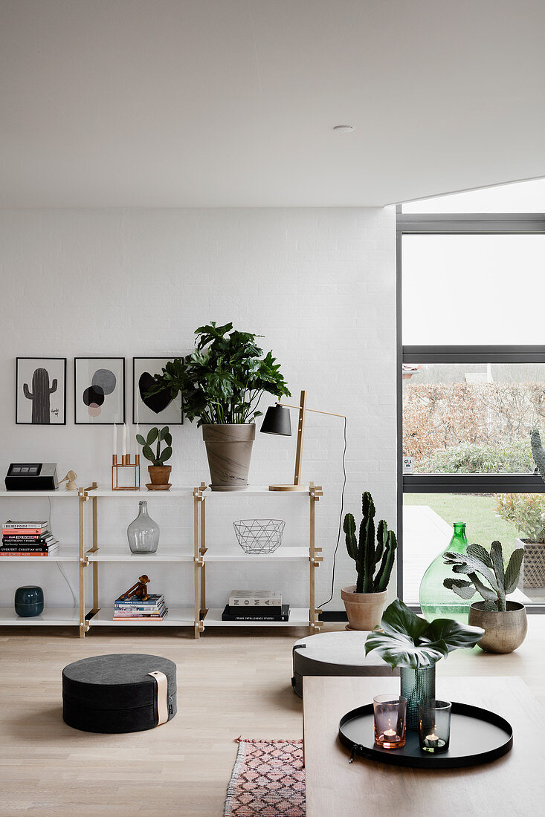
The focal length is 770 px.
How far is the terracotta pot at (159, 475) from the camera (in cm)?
455.1
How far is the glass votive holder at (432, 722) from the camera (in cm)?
198.3
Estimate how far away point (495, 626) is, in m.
4.062
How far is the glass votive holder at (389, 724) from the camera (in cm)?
200.6
